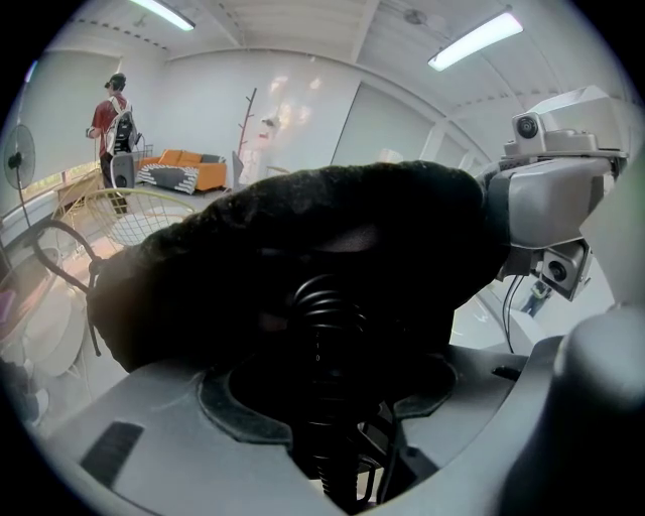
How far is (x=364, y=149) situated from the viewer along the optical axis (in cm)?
238.6

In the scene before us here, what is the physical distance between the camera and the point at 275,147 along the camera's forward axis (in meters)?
2.16

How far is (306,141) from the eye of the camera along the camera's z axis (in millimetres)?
2188

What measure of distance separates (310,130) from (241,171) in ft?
4.86

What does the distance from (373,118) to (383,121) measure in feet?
0.64

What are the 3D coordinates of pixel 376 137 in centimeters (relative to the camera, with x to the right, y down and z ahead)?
(87.3, -215.9, 227.0)

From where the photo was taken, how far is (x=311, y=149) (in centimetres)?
227.6

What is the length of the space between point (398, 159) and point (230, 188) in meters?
3.06

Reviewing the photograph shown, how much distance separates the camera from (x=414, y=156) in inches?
96.98

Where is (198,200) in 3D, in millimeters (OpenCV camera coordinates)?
(-1927, -849, 1787)

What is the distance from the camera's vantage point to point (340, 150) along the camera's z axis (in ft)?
7.77

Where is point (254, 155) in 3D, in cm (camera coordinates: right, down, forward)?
(-120.8, -167.3, 210.1)

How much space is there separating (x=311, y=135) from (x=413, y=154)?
1.98 meters

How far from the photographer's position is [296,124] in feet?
6.60

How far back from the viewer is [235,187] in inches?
60.41

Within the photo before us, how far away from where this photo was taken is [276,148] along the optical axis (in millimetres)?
2170

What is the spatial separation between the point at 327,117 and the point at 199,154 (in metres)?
2.35
